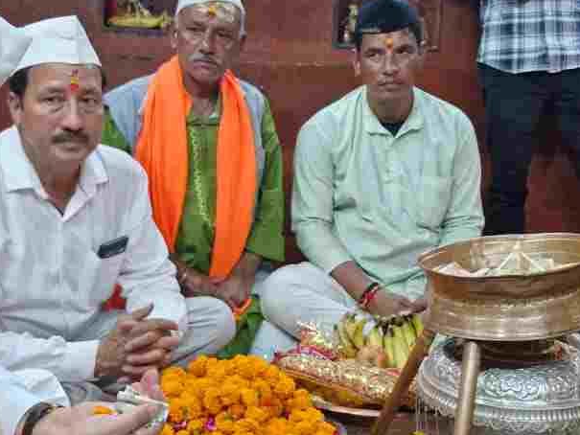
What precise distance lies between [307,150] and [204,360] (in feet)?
5.41

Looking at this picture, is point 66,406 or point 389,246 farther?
point 389,246

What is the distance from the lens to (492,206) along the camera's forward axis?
193 inches

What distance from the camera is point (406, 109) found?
4202 mm

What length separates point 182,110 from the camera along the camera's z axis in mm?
4167

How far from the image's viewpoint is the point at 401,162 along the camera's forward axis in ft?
13.8

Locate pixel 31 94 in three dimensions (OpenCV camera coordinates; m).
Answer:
(-0.85, -0.41, 3.05)

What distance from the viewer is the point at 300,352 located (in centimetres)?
309

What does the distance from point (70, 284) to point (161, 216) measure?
930 millimetres

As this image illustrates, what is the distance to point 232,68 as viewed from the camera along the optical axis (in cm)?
508

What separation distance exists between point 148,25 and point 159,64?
0.24 metres

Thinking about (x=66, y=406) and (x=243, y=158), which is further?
(x=243, y=158)

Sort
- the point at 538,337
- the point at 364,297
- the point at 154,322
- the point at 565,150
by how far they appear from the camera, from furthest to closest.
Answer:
the point at 565,150, the point at 364,297, the point at 154,322, the point at 538,337

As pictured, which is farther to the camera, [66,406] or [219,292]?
[219,292]

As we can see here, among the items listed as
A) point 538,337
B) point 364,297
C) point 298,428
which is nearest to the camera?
point 538,337

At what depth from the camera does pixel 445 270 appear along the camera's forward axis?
81.1 inches

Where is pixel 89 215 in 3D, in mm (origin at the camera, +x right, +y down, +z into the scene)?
(-706, -8, 3247)

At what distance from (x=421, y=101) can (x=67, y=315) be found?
198 cm

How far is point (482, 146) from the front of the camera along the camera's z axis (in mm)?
5451

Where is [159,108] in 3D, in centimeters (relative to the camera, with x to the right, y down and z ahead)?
(-59, -49, 417)

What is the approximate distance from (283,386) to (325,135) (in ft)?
5.83

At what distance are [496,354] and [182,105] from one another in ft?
7.91

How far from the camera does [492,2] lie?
4831mm
